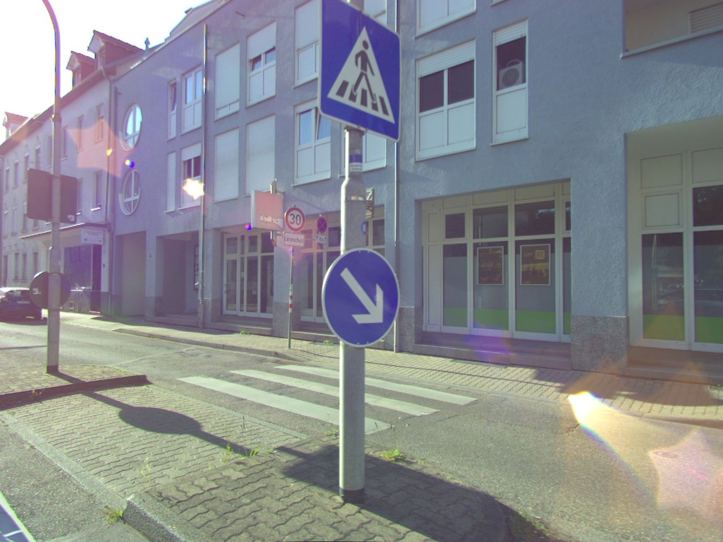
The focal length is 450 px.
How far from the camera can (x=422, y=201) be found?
10065 mm

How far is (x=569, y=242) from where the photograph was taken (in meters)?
9.70

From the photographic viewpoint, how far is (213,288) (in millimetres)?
15046

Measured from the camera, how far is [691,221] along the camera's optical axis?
28.7ft

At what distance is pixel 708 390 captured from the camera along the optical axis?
7.66 meters

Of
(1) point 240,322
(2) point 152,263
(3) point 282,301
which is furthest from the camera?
(2) point 152,263

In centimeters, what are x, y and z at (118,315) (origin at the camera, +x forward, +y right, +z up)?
(1995, -1112, -196)

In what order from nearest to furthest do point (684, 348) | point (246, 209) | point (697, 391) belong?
point (697, 391) < point (684, 348) < point (246, 209)

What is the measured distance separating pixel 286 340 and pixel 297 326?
50 cm

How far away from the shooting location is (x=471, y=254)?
12.8 meters

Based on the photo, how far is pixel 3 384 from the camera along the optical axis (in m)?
10.1

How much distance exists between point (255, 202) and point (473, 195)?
7.13 metres

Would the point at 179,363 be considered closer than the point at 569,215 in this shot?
No

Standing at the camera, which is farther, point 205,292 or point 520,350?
point 205,292

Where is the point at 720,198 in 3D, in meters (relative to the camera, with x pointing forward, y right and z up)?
(8.50, 6.41, 1.26)

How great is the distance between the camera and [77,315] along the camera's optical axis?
2207 centimetres

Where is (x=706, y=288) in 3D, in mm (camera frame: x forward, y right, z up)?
(8577, 6232, -301)

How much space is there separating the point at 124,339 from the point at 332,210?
46.7 feet

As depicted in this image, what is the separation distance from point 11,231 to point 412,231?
33591mm

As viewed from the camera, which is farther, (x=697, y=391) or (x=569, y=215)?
(x=569, y=215)

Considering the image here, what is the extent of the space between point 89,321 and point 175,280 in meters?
4.39

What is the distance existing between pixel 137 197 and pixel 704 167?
19.5 m

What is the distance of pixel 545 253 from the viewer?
54.3 feet
